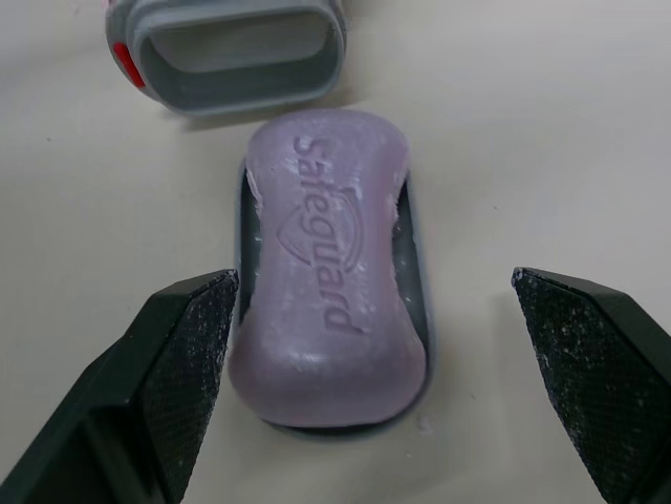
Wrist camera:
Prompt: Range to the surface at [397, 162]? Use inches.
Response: 4.3 in, roughly.

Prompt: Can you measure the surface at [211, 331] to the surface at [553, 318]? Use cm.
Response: Close to 7.0 cm.

